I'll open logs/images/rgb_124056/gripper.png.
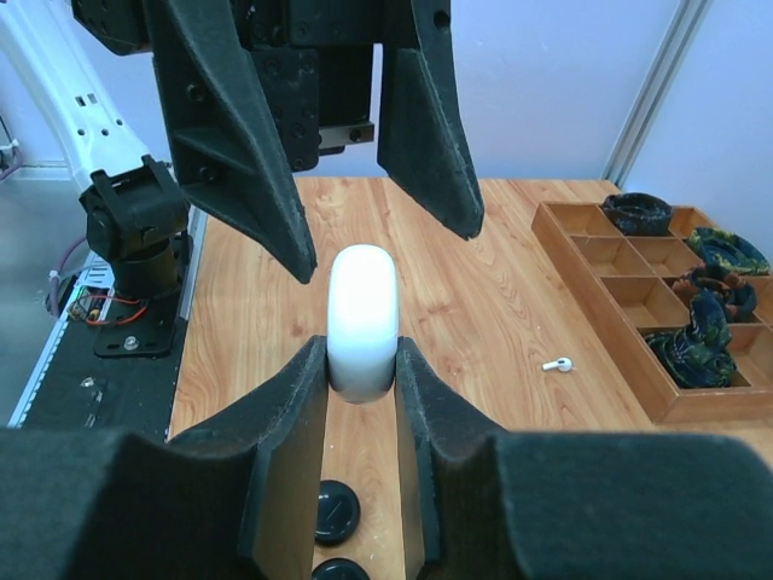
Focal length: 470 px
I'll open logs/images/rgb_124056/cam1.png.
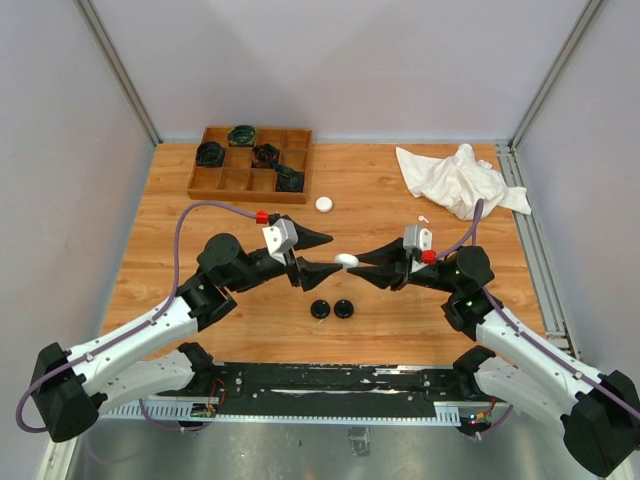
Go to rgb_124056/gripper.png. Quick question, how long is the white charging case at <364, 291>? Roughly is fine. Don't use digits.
Forty-six millimetres.
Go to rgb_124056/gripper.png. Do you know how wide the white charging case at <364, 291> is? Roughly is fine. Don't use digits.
Twenty millimetres.
